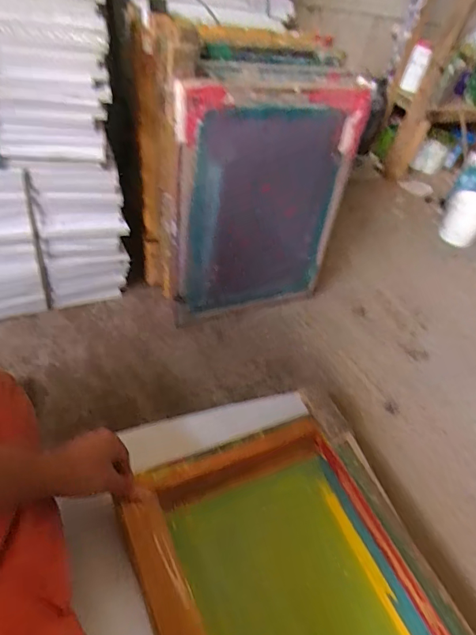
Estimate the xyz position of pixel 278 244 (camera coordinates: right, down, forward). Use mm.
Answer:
(83, -149, 887)

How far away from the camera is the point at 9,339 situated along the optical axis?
31.07 inches

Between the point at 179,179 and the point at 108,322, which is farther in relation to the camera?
the point at 108,322

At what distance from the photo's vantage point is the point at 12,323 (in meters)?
0.800

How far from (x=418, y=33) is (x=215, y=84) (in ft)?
2.982

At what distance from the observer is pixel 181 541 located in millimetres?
564

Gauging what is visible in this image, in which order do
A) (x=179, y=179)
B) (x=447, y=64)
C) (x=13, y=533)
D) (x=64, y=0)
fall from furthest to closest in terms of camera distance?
(x=447, y=64), (x=179, y=179), (x=64, y=0), (x=13, y=533)

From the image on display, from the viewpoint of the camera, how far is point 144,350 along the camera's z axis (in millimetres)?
814

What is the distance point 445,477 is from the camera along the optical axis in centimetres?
75.1

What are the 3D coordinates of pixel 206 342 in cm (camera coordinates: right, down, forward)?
(-6.2, 4.8, 85.0)

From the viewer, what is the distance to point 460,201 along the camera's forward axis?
1173 mm

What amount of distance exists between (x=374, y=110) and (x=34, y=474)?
1375 mm

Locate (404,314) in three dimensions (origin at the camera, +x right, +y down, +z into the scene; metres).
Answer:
(0.387, -0.008, 1.010)

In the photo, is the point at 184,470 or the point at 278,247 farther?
the point at 278,247

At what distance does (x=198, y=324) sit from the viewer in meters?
0.874

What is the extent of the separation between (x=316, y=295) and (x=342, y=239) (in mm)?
203

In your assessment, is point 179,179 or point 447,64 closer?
point 179,179

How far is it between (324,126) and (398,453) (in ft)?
1.848

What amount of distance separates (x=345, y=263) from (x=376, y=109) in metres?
0.625

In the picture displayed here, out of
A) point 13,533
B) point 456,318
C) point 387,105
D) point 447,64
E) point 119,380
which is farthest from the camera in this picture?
point 387,105

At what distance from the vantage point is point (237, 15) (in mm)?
903

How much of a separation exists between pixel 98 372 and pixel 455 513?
647 mm

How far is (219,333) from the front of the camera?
86.7 cm
